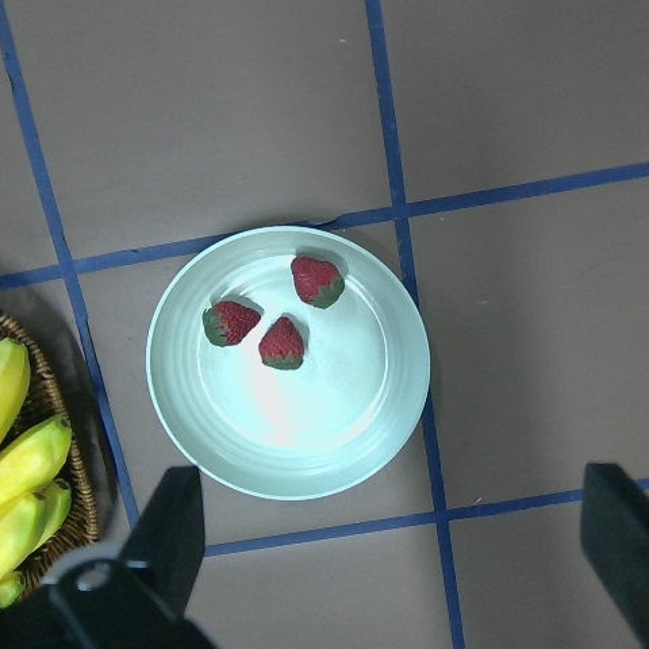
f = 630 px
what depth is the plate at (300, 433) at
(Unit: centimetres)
46.9
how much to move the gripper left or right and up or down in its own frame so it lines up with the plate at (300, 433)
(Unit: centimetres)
left 5.2, then down 10.6
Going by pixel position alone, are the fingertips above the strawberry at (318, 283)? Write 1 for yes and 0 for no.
0
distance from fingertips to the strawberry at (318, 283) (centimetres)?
25.7
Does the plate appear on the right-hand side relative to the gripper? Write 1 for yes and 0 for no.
0
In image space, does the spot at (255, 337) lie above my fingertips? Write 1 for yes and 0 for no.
1
